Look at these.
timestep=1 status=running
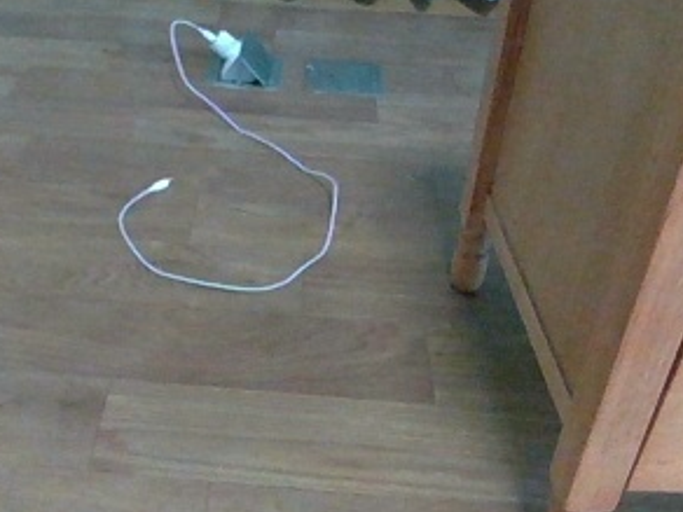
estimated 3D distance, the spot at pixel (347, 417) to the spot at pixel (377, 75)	788 mm.
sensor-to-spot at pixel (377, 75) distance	1517 mm.
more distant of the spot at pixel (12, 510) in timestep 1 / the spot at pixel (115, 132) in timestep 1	The spot at pixel (115, 132) in timestep 1.
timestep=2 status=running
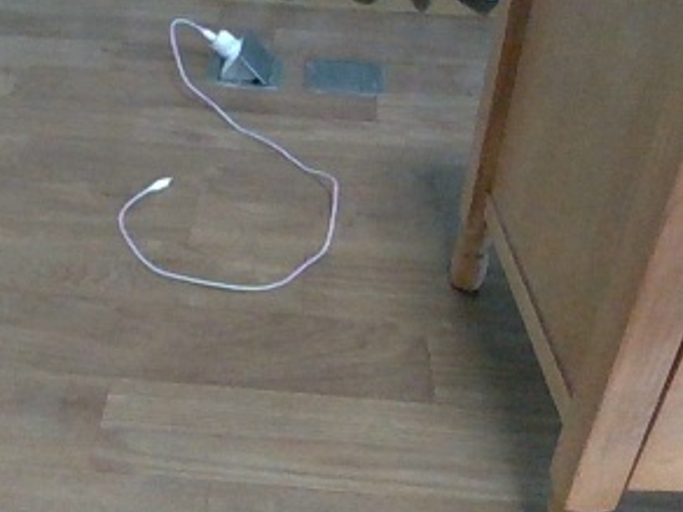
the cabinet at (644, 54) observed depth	561 mm.
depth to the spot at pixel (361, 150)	1302 mm.
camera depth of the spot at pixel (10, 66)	1437 mm.
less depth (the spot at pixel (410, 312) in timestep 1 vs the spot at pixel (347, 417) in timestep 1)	The spot at pixel (347, 417) in timestep 1.
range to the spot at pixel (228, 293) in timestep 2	1003 mm.
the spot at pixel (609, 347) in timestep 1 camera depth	601 mm.
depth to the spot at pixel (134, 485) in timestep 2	775 mm.
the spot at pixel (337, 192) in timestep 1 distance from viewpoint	1196 mm.
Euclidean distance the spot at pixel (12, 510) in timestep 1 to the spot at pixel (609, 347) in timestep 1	477 mm.
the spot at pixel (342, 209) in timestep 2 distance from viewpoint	1166 mm.
